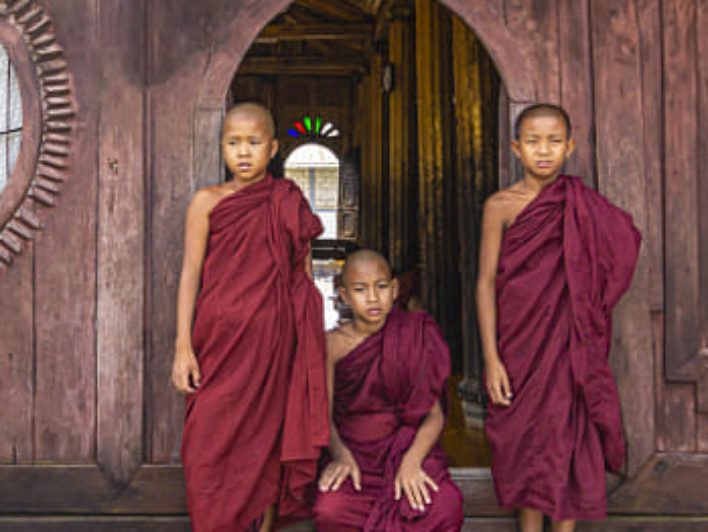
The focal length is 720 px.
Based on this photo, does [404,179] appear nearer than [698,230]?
No

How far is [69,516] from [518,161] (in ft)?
6.92

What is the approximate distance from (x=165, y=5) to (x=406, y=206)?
5.23 metres

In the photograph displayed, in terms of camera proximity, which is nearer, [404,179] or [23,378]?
[23,378]

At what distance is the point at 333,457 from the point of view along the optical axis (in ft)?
8.11

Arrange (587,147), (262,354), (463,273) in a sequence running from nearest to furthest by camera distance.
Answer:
(262,354) < (587,147) < (463,273)

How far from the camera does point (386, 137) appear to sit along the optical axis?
897cm

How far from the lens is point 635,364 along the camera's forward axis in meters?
2.77

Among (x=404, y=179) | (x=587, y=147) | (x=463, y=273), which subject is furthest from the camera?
(x=404, y=179)

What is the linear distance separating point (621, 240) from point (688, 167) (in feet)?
1.76

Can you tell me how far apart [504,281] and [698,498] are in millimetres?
1101

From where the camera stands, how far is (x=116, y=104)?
8.44 ft

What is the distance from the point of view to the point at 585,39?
277cm

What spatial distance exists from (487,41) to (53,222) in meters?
1.76

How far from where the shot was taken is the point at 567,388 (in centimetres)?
244

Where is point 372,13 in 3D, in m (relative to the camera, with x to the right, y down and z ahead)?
(0.22, -3.19, 9.03)

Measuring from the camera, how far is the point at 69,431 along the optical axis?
2.57 metres

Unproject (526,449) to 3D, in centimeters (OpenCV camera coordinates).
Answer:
(56, 61, 247)

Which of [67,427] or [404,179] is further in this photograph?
[404,179]

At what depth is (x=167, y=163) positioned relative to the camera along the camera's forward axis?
2.60m

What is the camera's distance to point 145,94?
2.59 m

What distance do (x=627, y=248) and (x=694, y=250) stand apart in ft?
1.49

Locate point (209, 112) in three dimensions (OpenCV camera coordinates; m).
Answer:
(-0.53, -0.57, 2.60)
